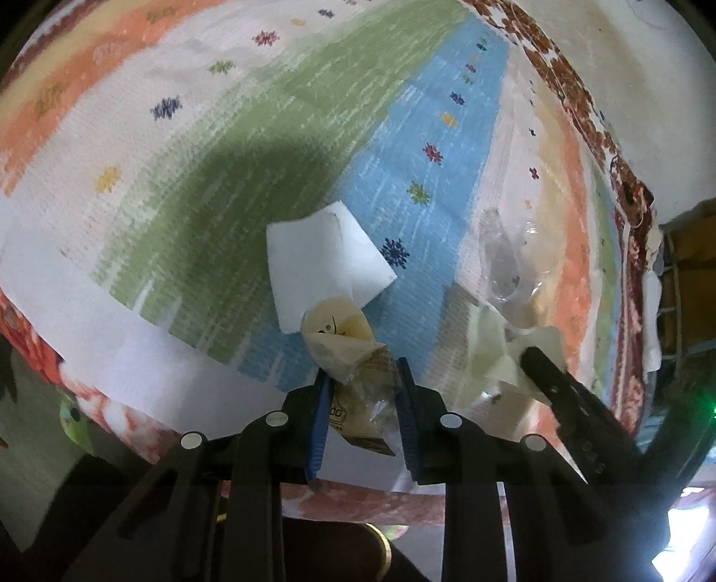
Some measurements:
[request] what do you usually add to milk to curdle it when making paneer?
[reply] lemon juice or vinegar
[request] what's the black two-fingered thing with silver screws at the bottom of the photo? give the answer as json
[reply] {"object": "gripper"}
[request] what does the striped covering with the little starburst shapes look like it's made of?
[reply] it looks like it's made of woven fabric.
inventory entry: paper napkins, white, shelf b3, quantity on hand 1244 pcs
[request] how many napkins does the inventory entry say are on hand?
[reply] the entry lists 1244 pcs on hand.
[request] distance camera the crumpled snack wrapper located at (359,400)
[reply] 10.8 centimeters
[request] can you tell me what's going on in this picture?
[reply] a black gripper is holding a crumpled tan wrapper over a colourful striped cloth, with a folded white square and some clear plastic lying on it and another black gripper at the right.
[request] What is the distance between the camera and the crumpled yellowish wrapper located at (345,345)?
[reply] 10.3 centimeters
